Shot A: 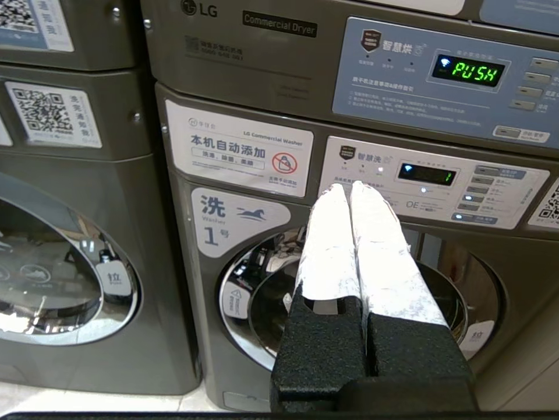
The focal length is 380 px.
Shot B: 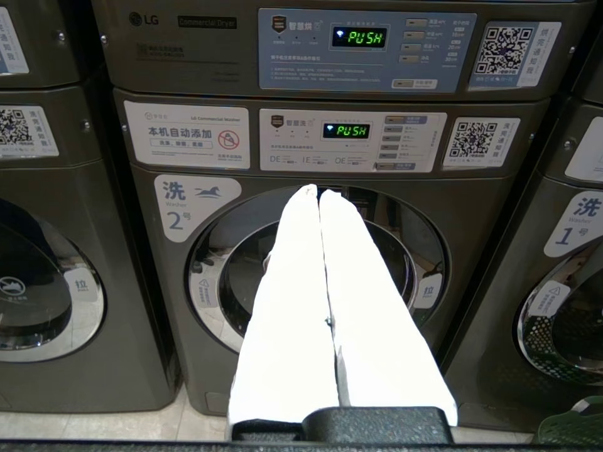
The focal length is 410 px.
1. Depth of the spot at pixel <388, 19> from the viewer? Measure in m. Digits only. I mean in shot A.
0.355
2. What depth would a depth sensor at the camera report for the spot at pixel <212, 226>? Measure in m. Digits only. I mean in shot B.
0.754
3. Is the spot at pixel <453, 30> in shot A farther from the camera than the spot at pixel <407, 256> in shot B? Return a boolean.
False
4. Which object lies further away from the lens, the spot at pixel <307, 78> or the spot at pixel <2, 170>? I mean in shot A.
spot at pixel <2, 170>
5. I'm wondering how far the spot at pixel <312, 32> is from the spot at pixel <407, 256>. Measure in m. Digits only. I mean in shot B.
0.464
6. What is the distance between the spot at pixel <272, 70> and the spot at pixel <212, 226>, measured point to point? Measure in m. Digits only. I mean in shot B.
0.308
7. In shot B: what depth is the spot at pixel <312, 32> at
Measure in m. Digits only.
0.541
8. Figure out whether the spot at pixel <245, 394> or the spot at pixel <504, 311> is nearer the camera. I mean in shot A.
spot at pixel <504, 311>
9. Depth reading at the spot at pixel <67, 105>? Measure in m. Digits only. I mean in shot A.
0.522
